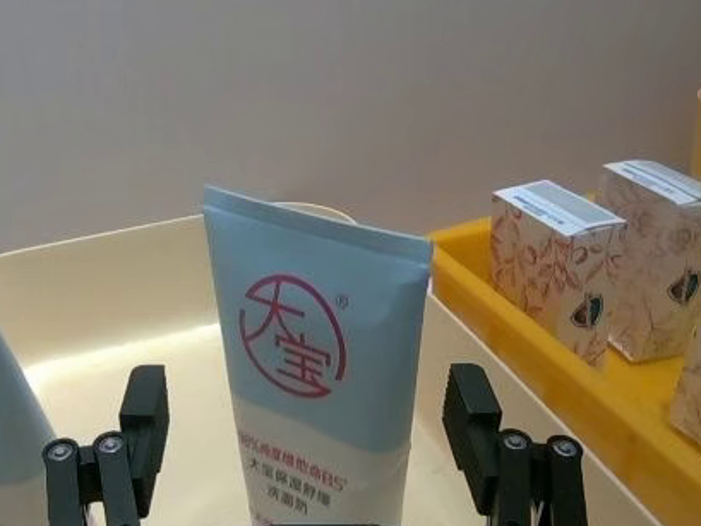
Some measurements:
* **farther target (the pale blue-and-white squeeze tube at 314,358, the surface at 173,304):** The surface at 173,304.
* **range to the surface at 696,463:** 244 mm.
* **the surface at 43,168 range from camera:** 369 mm.
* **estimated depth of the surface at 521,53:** 455 mm.
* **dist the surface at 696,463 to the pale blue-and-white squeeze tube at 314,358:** 146 mm.
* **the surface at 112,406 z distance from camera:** 375 mm.
